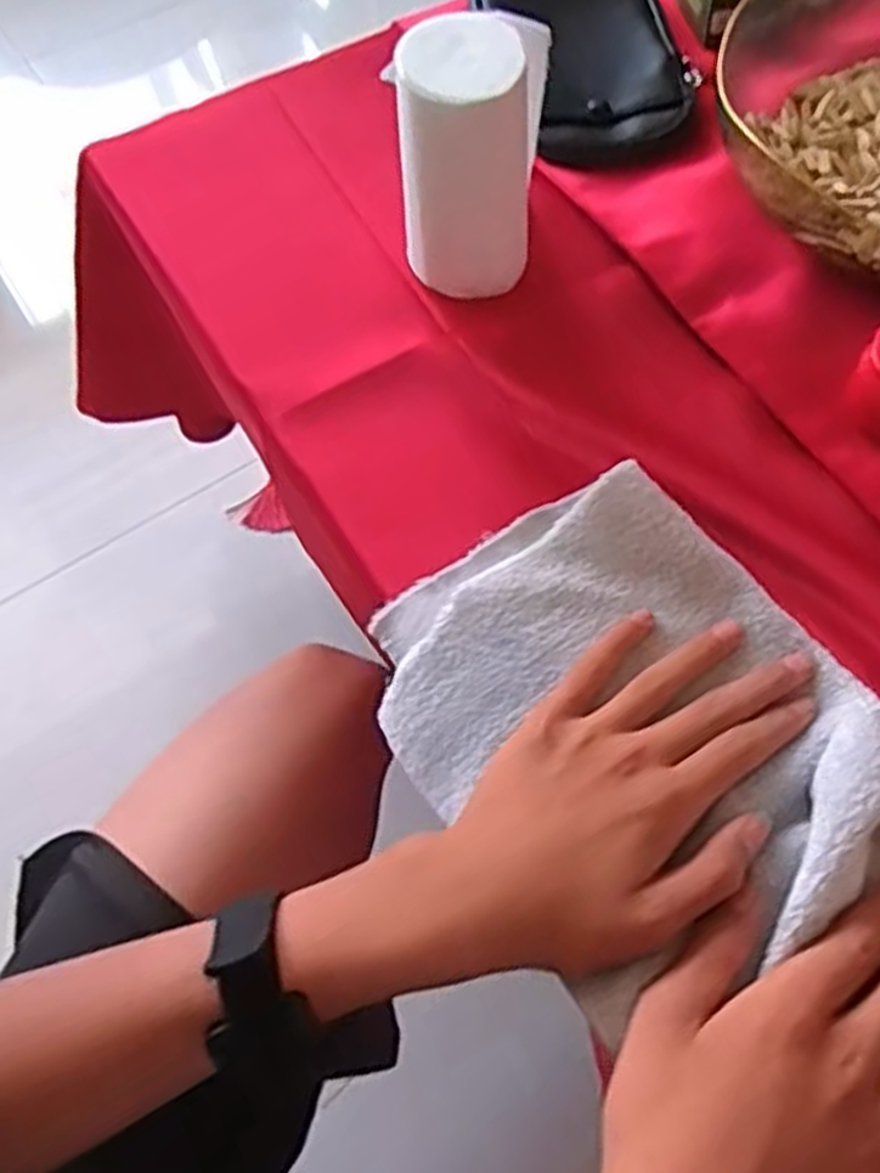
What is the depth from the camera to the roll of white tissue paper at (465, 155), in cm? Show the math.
Edges: (471, 10), (440, 295)
True size across the line of sight ≈ 14.7 cm
Size in the image = √((471 - 440)² + (295 - 10)²) = 287 px
Focal length ≈ 950 px
Depth = focal length · true size / size in the image = 950 · 14.7 / 287 = 48.7 cm
